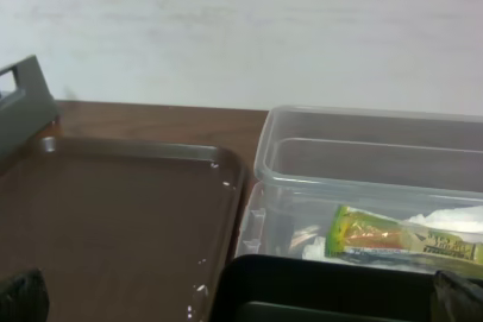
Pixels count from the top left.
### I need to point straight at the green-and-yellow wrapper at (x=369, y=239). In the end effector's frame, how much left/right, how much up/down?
You'd move 10.7 cm to the right and 11.0 cm down.

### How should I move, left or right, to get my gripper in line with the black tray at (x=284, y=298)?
Right, as far as I can tell.

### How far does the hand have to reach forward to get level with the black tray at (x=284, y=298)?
Roughly 15.0 cm.

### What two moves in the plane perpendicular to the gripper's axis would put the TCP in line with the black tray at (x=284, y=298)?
In the gripper frame, pointing the fingers straight at the black tray at (x=284, y=298) calls for a shift of 3.9 cm to the right and 14.3 cm down.

